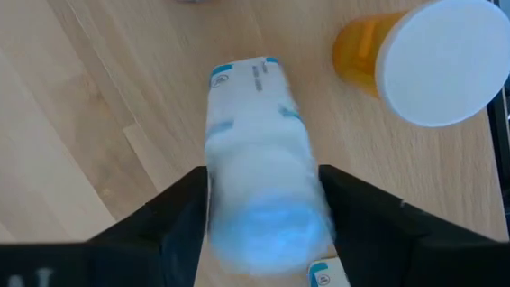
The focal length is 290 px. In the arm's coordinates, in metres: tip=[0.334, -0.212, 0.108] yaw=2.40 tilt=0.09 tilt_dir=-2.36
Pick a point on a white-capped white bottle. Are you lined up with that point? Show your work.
White-capped white bottle: at (268, 225)
Spot straight below the gripper: (261, 182)
Gap right in the image ≈ -0.001 m
Gap up in the image ≈ 0.001 m
Image right, in the arm's axes = (cos(yaw), sin(yaw)) = (cos(2.40), sin(2.40)) = (-0.737, 0.675)
Image up, in the arm's axes = (-sin(yaw), cos(yaw)) = (-0.675, -0.737)
Move = gap right · image right + gap up · image up = -0.001 · (-0.737, 0.675) + 0.001 · (-0.675, -0.737) = (0.000, -0.001) m
Target = tip + move = (0.334, -0.212) + (0.000, -0.001) = (0.334, -0.213) m
Length of the move = √(0.000² + (-0.001)²) = 0.001 m
Lined up (within 0.02 m)? 0.001 < 0.02, so yes
